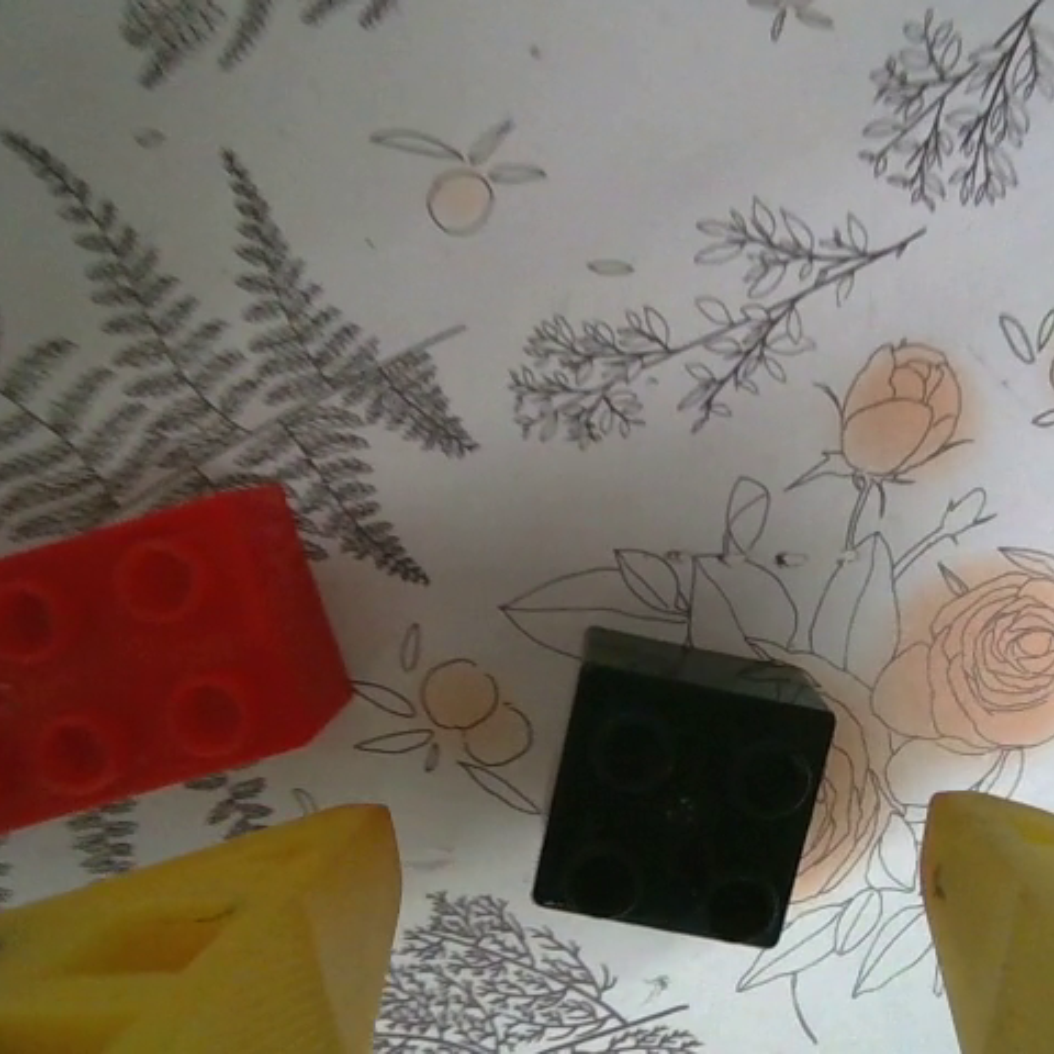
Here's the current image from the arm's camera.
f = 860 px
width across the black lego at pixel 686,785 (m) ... 0.031
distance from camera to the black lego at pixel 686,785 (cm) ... 10.2
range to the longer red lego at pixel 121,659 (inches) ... 3.8
